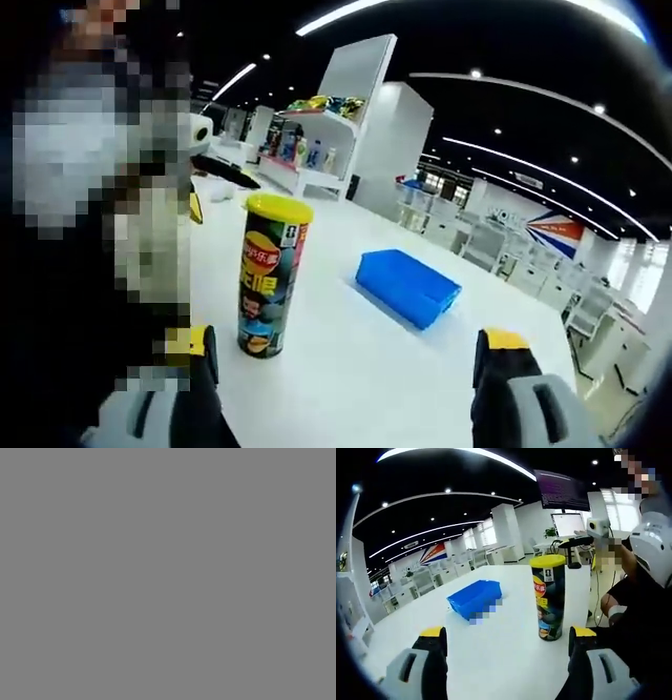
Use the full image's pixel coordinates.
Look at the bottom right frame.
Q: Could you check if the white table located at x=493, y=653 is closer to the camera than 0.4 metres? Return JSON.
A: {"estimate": true}
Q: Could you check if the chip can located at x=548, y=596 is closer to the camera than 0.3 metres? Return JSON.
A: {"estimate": true}
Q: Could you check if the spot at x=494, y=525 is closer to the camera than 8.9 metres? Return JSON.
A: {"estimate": true}
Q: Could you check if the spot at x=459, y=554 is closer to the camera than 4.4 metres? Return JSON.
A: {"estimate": true}
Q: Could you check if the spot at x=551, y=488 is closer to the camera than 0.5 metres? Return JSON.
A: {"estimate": false}
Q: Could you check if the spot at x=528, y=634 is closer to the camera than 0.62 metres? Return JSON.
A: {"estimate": true}
